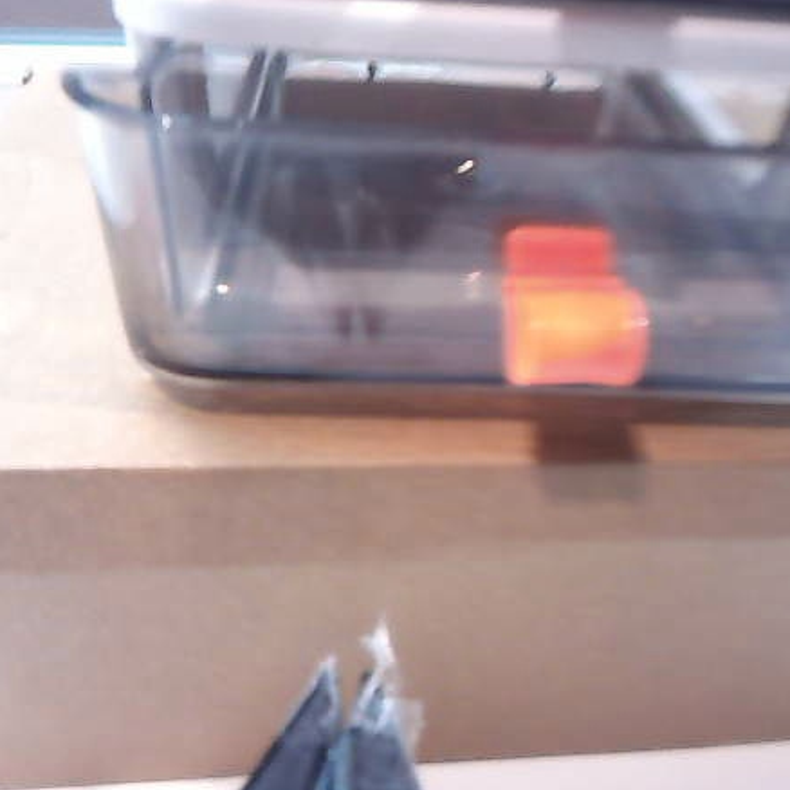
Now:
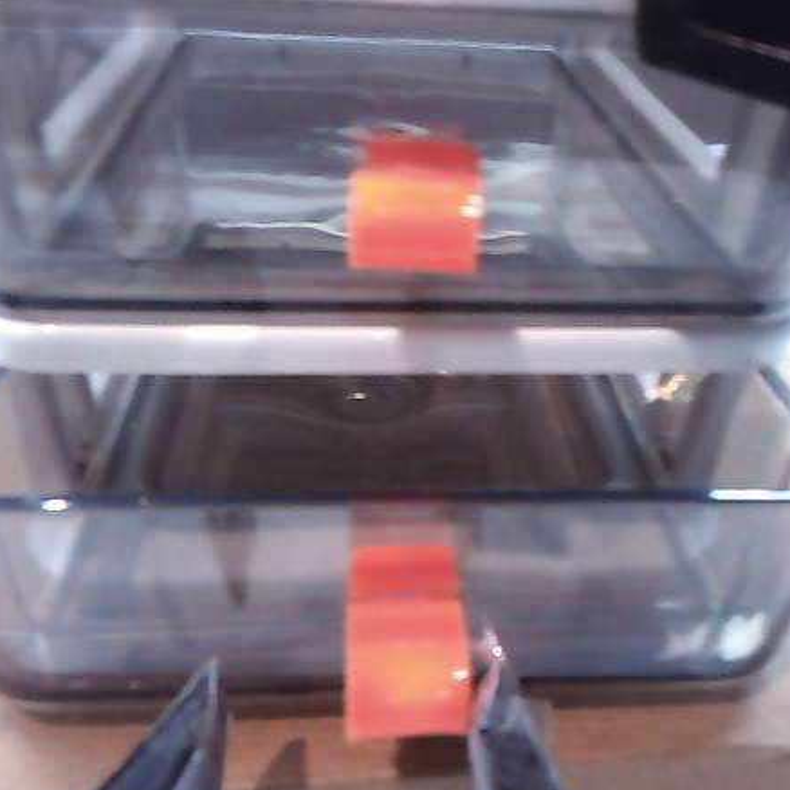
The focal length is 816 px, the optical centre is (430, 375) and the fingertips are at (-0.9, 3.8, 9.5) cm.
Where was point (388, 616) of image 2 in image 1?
[551, 284]
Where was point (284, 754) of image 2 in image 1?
[429, 443]
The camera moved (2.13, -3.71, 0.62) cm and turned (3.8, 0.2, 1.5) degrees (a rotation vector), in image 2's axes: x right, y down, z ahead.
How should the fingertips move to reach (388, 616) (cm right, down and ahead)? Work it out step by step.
In image 1: (551, 284)
Lens distortion: small
Without the rotation = (551, 284) rotated by (-3.8, -0.2, -1.5) degrees = (546, 335)
Shift in y = 335 - 616 = -281 px
Pixels from centre = 335 - 375 = -40 px
Depth = (focal length · move down - pixels from centre · move ahead) / shift = (816 · (-3.71) - (-40) · 0.62) / (-281) = (-3027.36 - (-24.8)) / (-281) = -3002.56 / (-281) = 10.7 cm
Right of the camera = (x - centre x) · depth / focal length = (388 - 430) · 10.7 / 816 = -0.6 cm
Down from the camera = (y - centre y) · depth / focal length = (616 - 375) · 10.7 / 816 = 3.2 cm
From the fingertips = (right, down, depth) - fingertips = (-0.6, 3.2, 10.7) - (-0.9, 3.8, 9.5) = (0.3, -0.6, 1.2) cm
Between the fingers? maybe
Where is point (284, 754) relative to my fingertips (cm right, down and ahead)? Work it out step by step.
In image 1: (429, 443)
Lens distortion: small
Without the rotation = (429, 443) rotated by (-3.8, -0.2, -1.5) degrees = (429, 498)
Shift in y = 498 - 754 = -256 px
Pixels from centre = 498 - 375 = 123 px
Depth = (focal length · move down - pixels from centre · move ahead) / shift = (816 · (-3.71) - 123 · 0.62) / (-256) = (-3027.36 - 76.26) / (-256) = -3103.62 / (-256) = 12.1 cm
Right of the camera = (x - centre x) · depth / focal length = (284 - 430) · 12.1 / 816 = -2.2 cm
Down from the camera = (y - centre y) · depth / focal length = (754 - 375) · 12.1 / 816 = 5.6 cm
From the fingertips = (right, down, depth) - fingertips = (-2.2, 5.6, 12.1) - (-0.9, 3.8, 9.5) = (-1.3, 1.8, 2.6) cm
Between the fingers? no
